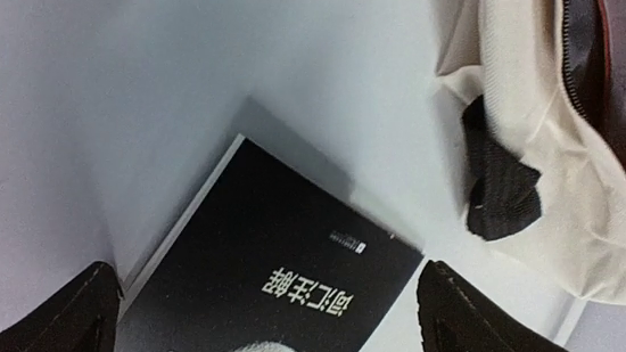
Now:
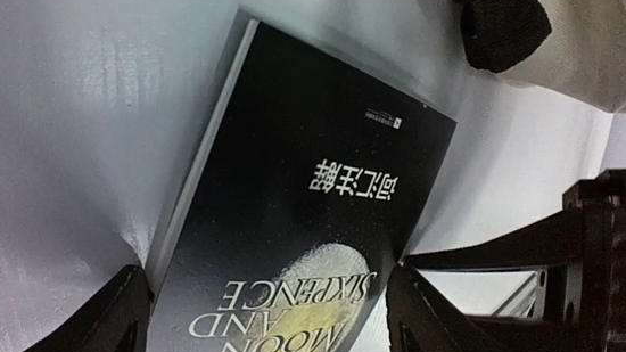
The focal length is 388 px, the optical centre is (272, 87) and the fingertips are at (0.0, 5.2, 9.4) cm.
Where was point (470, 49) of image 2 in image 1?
[472, 216]
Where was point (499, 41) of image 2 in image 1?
[496, 215]
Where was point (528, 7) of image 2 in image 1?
[527, 193]
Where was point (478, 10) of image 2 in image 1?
[488, 187]
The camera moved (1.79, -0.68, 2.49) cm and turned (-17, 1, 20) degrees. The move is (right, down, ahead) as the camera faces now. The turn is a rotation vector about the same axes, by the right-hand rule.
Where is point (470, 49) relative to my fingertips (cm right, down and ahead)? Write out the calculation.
Match in image 1: (472, 216)
Lens distortion: too large to triangulate
Depth ≈ 13.2 cm
Right of the camera ≈ 7.4 cm
Down from the camera ≈ -1.4 cm
From the fingertips = (right, down, depth) - fingertips = (7.4, -1.4, 13.2) - (0.0, 5.2, 9.4) = (7.4, -6.6, 3.8) cm
Is that point where the fingertips would close? no
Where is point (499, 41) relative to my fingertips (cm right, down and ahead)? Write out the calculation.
Match in image 1: (496, 215)
Lens distortion: too large to triangulate
Depth ≈ 11.6 cm
Right of the camera ≈ 7.7 cm
Down from the camera ≈ -1.6 cm
From the fingertips = (right, down, depth) - fingertips = (7.7, -1.6, 11.6) - (0.0, 5.2, 9.4) = (7.7, -6.8, 2.2) cm
Is that point where the fingertips would close? no
